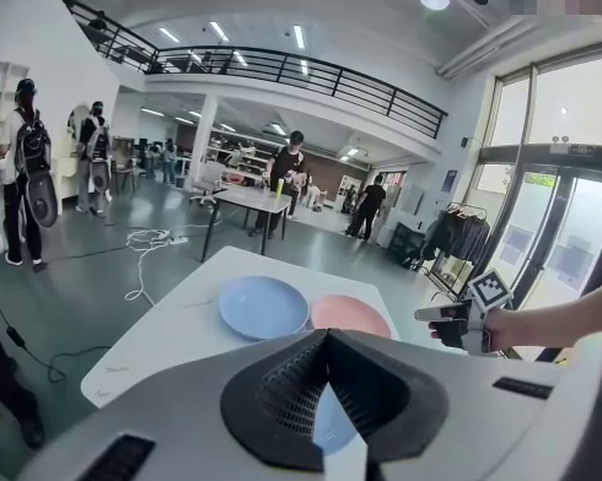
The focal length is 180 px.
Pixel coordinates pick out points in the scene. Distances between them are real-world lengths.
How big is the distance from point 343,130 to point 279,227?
3.21 meters

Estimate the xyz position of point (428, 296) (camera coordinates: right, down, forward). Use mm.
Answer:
(1991, 902, 2477)

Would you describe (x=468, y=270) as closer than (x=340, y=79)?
Yes

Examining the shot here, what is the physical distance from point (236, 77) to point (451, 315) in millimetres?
5108

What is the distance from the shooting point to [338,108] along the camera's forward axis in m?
3.31

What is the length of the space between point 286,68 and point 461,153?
4216mm

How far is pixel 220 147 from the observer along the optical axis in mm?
4070

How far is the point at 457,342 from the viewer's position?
10.69 inches

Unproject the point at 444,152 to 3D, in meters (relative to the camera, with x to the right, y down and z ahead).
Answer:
(3.144, -1.992, 3.202)

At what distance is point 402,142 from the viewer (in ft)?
11.31

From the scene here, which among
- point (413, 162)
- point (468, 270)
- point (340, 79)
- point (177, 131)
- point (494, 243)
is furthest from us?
point (177, 131)

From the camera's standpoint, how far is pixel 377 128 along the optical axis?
3.41m

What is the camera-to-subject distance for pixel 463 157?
2.58 m

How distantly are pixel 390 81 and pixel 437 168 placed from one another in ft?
7.71

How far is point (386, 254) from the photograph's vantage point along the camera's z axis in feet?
12.73

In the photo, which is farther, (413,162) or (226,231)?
(413,162)

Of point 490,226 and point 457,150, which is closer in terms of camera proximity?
point 490,226

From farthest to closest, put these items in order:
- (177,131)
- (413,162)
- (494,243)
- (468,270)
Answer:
(177,131), (413,162), (468,270), (494,243)

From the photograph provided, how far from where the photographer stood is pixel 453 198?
275.4cm

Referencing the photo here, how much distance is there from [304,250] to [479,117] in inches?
166.25

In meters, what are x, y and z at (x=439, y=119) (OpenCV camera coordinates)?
(3.267, -2.977, 3.290)

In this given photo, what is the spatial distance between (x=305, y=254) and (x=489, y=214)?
3.18 meters

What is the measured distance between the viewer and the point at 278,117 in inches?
196.10
